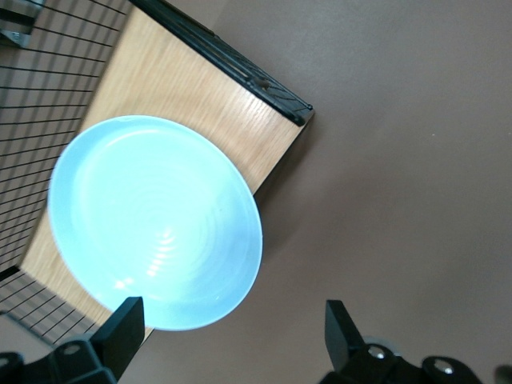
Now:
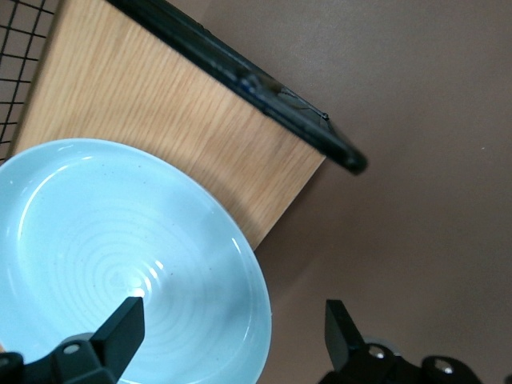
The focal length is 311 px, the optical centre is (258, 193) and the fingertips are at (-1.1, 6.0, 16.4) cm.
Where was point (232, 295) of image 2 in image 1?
[235, 229]
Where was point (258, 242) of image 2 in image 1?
[255, 189]
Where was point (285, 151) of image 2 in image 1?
[273, 127]
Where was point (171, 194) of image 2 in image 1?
[195, 155]
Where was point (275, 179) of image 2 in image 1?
[266, 146]
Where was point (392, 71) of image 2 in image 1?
[363, 72]
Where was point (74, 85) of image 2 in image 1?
[129, 79]
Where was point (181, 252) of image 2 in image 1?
[200, 198]
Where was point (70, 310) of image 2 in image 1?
[116, 242]
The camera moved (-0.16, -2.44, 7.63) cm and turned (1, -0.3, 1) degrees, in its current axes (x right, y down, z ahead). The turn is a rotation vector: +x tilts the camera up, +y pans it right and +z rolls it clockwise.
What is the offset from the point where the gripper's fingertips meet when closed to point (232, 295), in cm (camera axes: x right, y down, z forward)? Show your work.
Same point in image 1: (235, 229)
Lens distortion: small
Without the rotation = (235, 229) rotated by (-1, 0.3, -1) degrees = (237, 235)
Parallax in y = 235 − 295 = -60 px
Pixels from centre = 235 − 193 = 42 px
Depth = (focal length × move down − pixels from centre × move ahead) ÷ parallax = (311 × (-2.44) − 42 × 7.63) ÷ (-60) = (-758.84 − 320.46) ÷ (-60) = -1079.3 ÷ (-60) = 18.0 cm
Right of the camera = (x − centre x) × depth ÷ focal length = (232 − 258) × 18.0 ÷ 311 = -1.5 cm
Down from the camera = (y − centre y) × depth ÷ focal length = (295 − 193) × 18.0 ÷ 311 = 5.9 cm
Offset = (right, down, depth) − fingertips = (-1.5, 5.9, 18.0) − (-1.1, 6.0, 16.4) = (-0.4, -0.1, 1.6) cm
Between the fingers? no
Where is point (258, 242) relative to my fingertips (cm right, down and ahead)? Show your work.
Same point in image 1: (255, 189)
Lens distortion: small
Without the rotation = (255, 189) rotated by (-1, 0.3, -1) degrees = (257, 194)
Parallax in y = 194 − 242 = -48 px
Pixels from centre = 194 − 193 = 1 px
Depth = (focal length × move down − pixels from centre × move ahead) ÷ parallax = (311 × (-2.44) − 1 × 7.63) ÷ (-48) = (-758.84 − 7.63) ÷ (-48) = -766.47 ÷ (-48) = 16.0 cm
Right of the camera = (x − centre x) × depth ÷ focal length = (258 − 258) × 16.0 ÷ 311 = 0.0 cm
Down from the camera = (y − centre y) × depth ÷ focal length = (242 − 193) × 16.0 ÷ 311 = 2.5 cm
Offset = (right, down, depth) − fingertips = (0.0, 2.5, 16.0) − (-1.1, 6.0, 16.4) = (1.1, -3.5, -0.4) cm
Between the fingers? no
